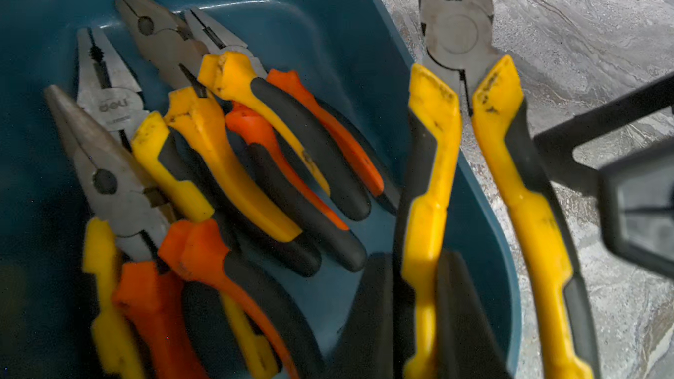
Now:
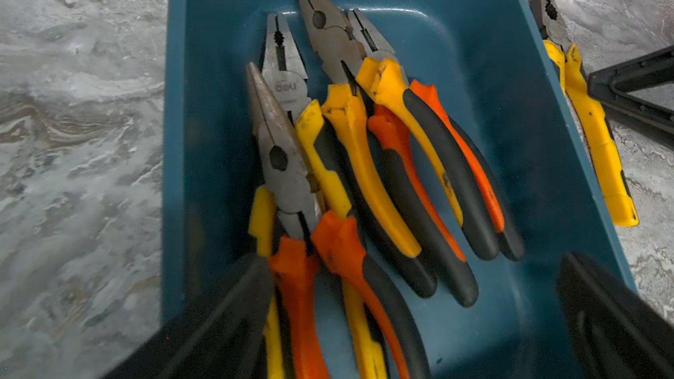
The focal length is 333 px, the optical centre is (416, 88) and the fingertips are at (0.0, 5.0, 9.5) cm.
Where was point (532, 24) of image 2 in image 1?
out of view
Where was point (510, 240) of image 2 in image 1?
[391, 197]
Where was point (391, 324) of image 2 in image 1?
[265, 314]
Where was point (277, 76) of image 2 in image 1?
[99, 95]
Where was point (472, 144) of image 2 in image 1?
[342, 117]
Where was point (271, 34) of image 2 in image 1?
[86, 51]
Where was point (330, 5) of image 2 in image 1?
[158, 8]
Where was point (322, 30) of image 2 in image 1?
[151, 36]
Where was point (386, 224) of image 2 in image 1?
[255, 217]
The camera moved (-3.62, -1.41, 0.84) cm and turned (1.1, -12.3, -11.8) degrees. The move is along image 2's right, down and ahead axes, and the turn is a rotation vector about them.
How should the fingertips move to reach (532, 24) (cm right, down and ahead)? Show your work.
Same point in image 1: out of view, so can't triangulate
Depth ≈ 17.6 cm
Right of the camera ≈ 6.1 cm
Down from the camera ≈ -3.1 cm
From the fingertips = (right, down, depth) - fingertips = (6.1, -3.1, 17.6) - (0.0, 5.0, 9.5) = (6.1, -8.1, 8.1) cm
Would the fingertips close on that exact spot? no
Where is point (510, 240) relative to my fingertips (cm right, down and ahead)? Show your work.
Same point in image 1: (391, 197)
Lens distortion: small
With the camera's turn undone = (391, 197) rotated by (-1.1, 12.3, 11.8) degrees = (440, 204)
Disparity in x = 440 - 510 = -70 px
Pixels from centre = 440 - 416 = 24 px
Depth = (focal length * move right - pixels from centre * move ahead) / disparity = (333 * (-3.62) - 24 * 0.84) / (-70) = (-1205.46 - 20.16) / (-70) = -1225.62 / (-70) = 17.5 cm
Right of the camera ≈ 5.0 cm
Down from the camera ≈ 7.6 cm
From the fingertips = (right, down, depth) - fingertips = (5.0, 7.6, 17.5) - (0.0, 5.0, 9.5) = (5.0, 2.6, 8.0) cm
Would the fingertips close on that exact spot? no
